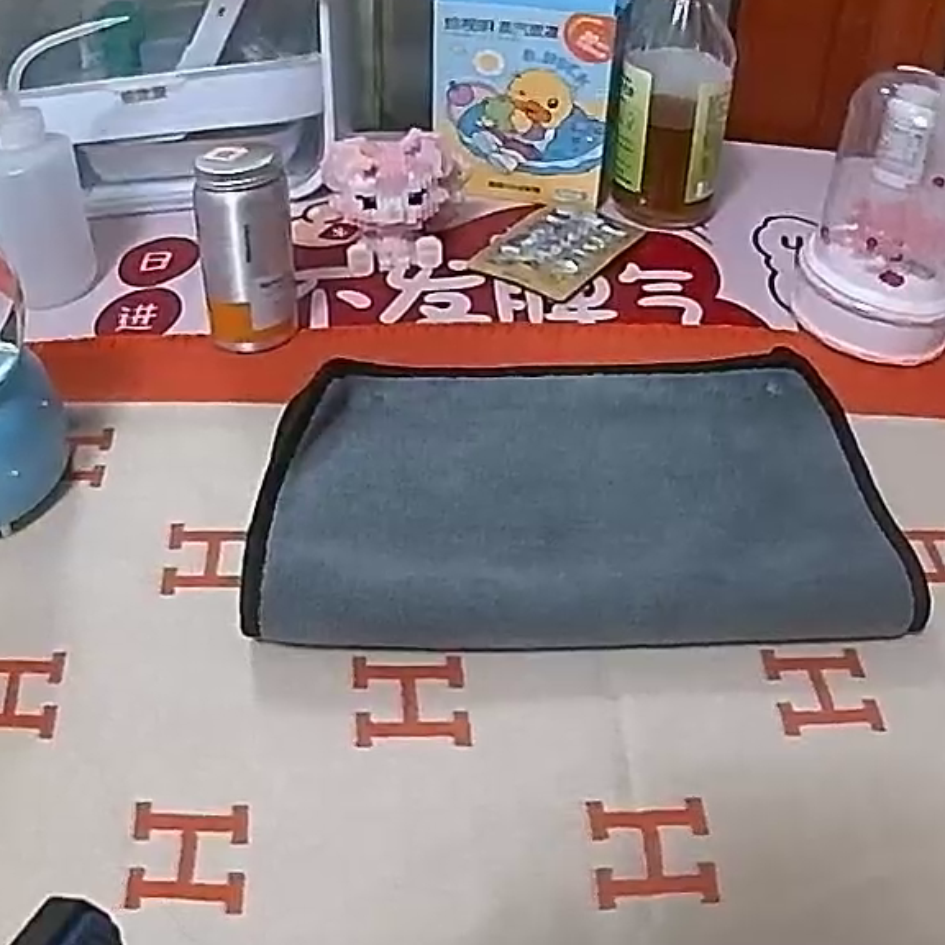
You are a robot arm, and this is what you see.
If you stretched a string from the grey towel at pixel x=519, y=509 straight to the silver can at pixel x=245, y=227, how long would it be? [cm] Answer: Roughly 21.9 cm
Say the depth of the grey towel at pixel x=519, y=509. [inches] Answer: Roughly 18.0 in
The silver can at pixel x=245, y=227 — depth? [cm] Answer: Roughly 49.1 cm
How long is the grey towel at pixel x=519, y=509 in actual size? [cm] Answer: Roughly 29.4 cm
